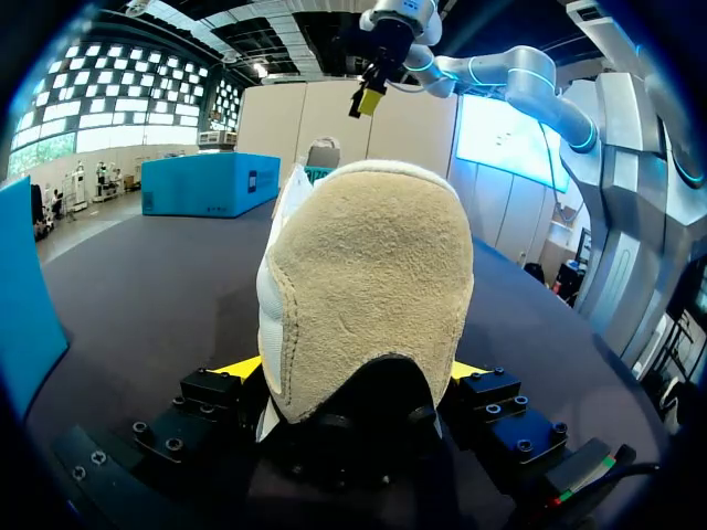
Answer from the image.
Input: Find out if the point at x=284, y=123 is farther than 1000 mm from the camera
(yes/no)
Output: Yes.
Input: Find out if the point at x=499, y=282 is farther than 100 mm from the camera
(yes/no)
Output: Yes.
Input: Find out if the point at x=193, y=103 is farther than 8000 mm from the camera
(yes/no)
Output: No.
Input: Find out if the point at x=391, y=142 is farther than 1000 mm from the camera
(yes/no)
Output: Yes.
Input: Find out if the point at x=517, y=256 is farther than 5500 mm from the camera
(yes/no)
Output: No.
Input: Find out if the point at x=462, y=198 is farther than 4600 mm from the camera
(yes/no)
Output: No.
